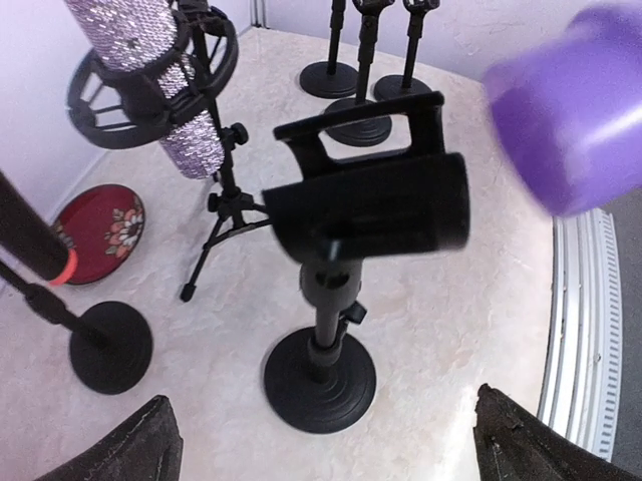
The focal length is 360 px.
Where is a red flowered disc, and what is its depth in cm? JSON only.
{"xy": [101, 224], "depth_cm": 42.2}
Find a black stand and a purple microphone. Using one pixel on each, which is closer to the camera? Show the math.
Black stand: pixel (319, 380), depth: about 32.2 cm
Purple microphone: pixel (132, 34), depth: about 11.6 cm
Depths: 11.6 < 32.2
Closer to the camera: purple microphone
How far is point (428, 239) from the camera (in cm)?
8.1
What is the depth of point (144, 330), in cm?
35.1
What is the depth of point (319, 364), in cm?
23.4
